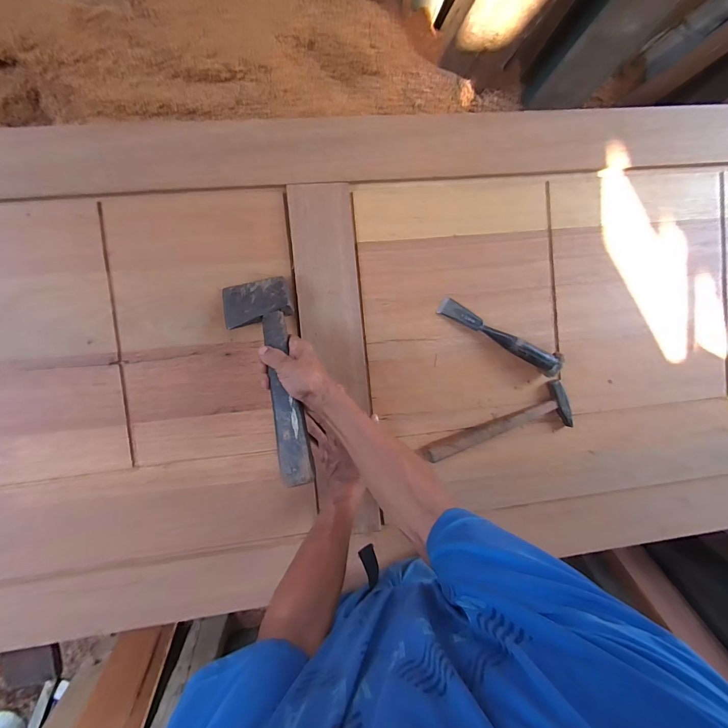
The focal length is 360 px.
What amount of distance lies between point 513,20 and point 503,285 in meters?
0.47

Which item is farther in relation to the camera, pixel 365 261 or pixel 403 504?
pixel 365 261

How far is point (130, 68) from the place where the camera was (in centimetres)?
59.3

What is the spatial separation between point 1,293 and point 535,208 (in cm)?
90.1

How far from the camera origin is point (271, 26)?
586mm

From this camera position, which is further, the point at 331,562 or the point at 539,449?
the point at 539,449

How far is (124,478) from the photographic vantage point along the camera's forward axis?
0.59 metres

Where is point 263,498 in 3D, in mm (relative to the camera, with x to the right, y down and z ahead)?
(-175, 234, 624)

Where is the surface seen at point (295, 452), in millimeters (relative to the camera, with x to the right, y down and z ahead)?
(-92, 120, 484)

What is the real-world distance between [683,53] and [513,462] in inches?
36.96

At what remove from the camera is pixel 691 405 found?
670 millimetres

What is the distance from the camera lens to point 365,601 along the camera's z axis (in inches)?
17.65

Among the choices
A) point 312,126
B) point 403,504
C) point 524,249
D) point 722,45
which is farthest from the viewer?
point 722,45

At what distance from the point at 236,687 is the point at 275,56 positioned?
2.816 feet

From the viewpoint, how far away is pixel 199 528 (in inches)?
24.79

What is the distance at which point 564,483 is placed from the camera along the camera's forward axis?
2.326ft

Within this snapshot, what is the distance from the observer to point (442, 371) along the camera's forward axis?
650 mm

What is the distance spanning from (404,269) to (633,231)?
442 mm

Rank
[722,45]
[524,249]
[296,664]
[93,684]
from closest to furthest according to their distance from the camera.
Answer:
[296,664] → [524,249] → [722,45] → [93,684]

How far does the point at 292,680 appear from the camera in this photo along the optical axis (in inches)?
12.37

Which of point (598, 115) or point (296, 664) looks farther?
point (598, 115)

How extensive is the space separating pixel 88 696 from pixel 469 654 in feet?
4.67

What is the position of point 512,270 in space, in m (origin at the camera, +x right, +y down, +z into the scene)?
(0.273, -0.171, 0.657)
